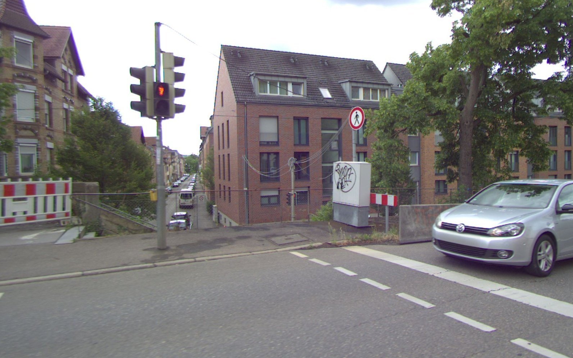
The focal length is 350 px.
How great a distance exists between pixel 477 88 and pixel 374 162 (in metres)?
5.44

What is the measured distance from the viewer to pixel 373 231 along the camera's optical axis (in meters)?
8.34

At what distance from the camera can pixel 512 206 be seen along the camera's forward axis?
230 inches

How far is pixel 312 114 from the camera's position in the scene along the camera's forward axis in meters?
29.3

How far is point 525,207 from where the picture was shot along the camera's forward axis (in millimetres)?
5740

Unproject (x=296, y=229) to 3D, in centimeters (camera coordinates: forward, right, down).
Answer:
(817, 23, 111)

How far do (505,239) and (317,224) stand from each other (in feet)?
13.5

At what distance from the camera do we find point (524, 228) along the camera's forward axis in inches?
214

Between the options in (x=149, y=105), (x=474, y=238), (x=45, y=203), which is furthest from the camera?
(x=45, y=203)

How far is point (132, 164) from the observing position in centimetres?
1293

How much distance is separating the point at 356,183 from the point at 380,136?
5.96 meters

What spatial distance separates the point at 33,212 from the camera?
8.39 m

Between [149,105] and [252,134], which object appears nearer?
[149,105]

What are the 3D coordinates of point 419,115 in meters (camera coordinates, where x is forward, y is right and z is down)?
(14.07, 5.40, -2.48)

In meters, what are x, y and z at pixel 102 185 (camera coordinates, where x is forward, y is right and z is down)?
(12.92, -6.52, 0.23)

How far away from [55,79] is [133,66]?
26124 mm

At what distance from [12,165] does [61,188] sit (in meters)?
16.9

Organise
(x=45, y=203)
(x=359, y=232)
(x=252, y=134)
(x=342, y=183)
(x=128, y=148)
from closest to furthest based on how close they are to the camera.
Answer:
(x=359, y=232) < (x=342, y=183) < (x=45, y=203) < (x=128, y=148) < (x=252, y=134)

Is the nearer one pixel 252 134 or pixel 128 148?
pixel 128 148

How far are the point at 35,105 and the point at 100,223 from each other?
18.6m

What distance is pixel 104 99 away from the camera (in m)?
13.5

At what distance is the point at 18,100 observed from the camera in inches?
869

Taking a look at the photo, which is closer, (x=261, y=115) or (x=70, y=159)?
(x=70, y=159)
